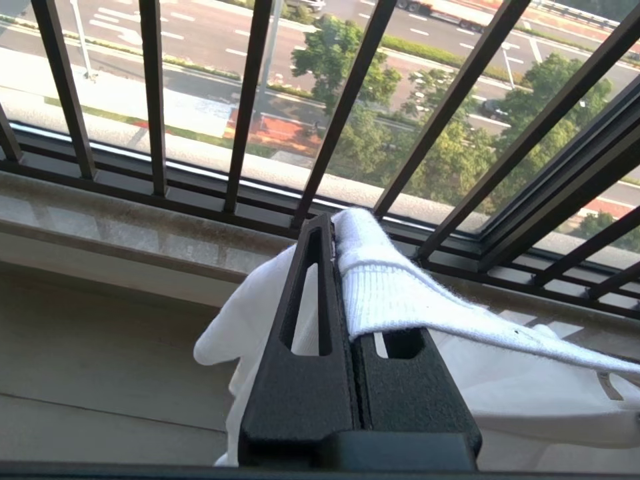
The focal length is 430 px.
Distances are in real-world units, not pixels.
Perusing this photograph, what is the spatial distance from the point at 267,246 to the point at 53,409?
0.959 ft

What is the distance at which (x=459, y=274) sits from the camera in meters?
0.530

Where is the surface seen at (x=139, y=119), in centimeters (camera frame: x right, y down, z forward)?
(-20.1, -13.4, 46.9)

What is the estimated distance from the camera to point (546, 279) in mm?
529

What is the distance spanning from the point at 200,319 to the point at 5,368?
8.62 inches

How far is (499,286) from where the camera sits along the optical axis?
0.539 meters

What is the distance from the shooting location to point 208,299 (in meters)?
0.513

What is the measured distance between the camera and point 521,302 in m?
0.559

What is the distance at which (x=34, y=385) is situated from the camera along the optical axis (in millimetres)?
456

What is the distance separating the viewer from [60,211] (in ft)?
1.480

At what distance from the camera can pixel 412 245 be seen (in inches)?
21.16

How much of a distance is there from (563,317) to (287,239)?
36.3 cm

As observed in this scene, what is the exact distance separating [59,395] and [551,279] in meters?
0.579

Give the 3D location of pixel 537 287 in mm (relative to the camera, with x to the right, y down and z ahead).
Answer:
(263, 57, 539)

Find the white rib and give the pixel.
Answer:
[397, 300]
